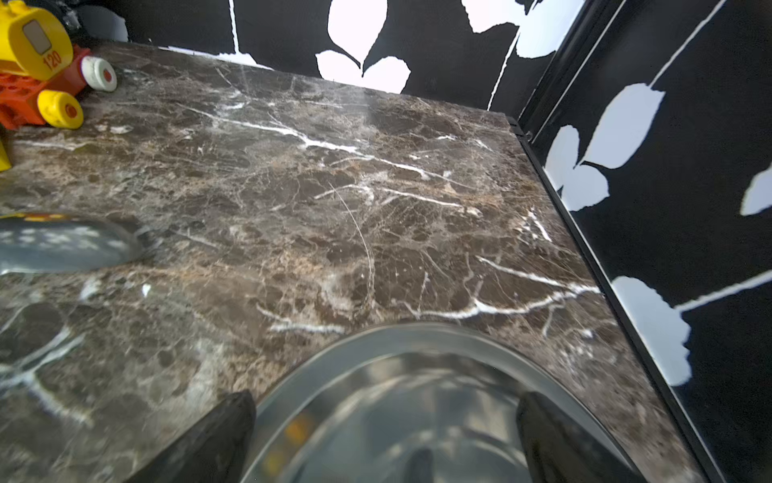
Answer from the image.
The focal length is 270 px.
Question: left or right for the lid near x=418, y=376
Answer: right

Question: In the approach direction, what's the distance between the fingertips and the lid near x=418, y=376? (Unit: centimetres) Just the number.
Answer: 5.9

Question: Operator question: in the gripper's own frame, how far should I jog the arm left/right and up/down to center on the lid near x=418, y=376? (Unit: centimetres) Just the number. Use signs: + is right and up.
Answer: 2.2, -5.8

